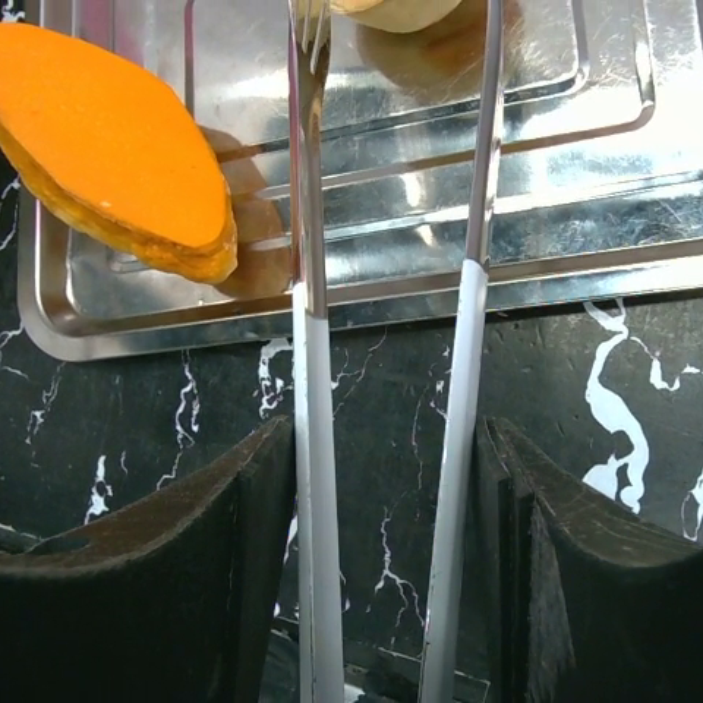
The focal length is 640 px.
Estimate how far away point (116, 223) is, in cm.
23.8
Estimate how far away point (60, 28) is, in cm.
31.5
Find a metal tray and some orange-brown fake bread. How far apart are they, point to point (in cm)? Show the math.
Metal tray: at (689, 157), depth ≈ 22.9 cm
Orange-brown fake bread: at (93, 128), depth ≈ 24.1 cm
Gap across the image ≈ 22.3 cm
Depth gap = 24.1 - 22.9 = 1.2 cm
Straight-line distance = sqrt(gap across the image^2 + depth gap^2) = sqrt(22.3^2 + 1.2^2) = 22.3 cm
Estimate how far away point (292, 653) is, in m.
0.253
